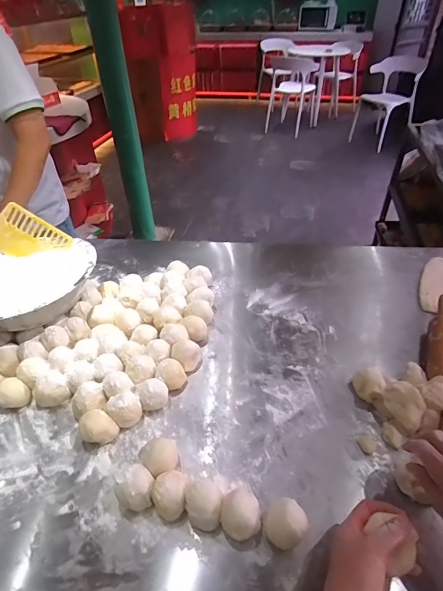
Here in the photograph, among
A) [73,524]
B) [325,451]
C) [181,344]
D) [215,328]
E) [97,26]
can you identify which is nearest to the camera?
[73,524]

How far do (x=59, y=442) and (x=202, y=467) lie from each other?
0.771ft

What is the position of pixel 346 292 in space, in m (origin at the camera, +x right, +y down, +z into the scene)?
(0.299, -0.008, 0.858)

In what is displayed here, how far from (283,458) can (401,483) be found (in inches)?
6.60

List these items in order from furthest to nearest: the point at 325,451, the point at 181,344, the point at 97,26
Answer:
1. the point at 97,26
2. the point at 181,344
3. the point at 325,451

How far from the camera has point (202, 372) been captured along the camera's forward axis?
2.231 ft

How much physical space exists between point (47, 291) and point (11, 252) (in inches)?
8.50

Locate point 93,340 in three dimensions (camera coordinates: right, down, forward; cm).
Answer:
(-24.7, 8.6, 69.2)

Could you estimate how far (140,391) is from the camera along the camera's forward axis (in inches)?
23.45

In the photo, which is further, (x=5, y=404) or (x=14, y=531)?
(x=5, y=404)

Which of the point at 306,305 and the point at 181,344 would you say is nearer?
the point at 181,344

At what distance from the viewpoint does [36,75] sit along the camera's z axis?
6.706 ft

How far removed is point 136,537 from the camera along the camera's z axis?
475mm

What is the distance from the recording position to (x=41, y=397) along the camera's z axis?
1.982ft

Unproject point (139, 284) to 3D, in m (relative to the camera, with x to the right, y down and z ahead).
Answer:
(-0.184, -0.026, 0.808)

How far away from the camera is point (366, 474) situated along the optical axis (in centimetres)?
53.5

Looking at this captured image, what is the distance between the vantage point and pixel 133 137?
2.108 m

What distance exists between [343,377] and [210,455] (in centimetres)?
28.2

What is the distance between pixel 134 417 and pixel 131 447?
46 mm

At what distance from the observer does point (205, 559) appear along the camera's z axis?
45.7cm

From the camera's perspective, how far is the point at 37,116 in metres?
0.910

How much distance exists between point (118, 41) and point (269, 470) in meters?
2.036
